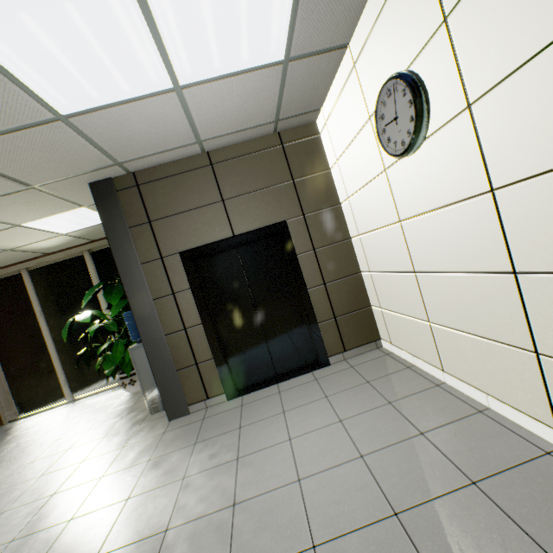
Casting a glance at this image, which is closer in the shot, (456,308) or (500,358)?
(500,358)

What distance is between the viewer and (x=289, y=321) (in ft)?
13.0

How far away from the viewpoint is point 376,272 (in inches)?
136

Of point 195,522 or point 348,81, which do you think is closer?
point 195,522

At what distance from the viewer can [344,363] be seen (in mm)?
3799

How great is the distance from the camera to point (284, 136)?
12.4 ft

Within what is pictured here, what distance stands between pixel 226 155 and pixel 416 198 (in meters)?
2.53

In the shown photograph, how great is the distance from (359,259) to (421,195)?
1673 millimetres

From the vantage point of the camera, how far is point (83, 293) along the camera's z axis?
633 centimetres

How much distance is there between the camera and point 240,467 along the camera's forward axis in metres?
2.39

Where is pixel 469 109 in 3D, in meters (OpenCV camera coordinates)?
(1.11, -0.96, 1.59)

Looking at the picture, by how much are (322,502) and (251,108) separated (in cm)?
359

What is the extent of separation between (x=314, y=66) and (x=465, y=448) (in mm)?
3422

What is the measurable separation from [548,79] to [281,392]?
137 inches

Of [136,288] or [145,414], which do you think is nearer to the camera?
[136,288]

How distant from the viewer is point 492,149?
1.53 metres

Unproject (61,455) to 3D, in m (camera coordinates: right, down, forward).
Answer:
(-2.85, 2.38, 3.67)

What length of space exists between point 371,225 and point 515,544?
104 inches

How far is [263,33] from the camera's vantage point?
2117mm

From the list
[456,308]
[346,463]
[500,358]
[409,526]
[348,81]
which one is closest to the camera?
[409,526]

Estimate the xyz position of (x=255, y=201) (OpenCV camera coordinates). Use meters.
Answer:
(-0.29, -1.02, 3.77)

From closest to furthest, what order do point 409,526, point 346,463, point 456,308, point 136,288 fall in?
point 409,526
point 346,463
point 456,308
point 136,288

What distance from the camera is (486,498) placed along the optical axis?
1.52m
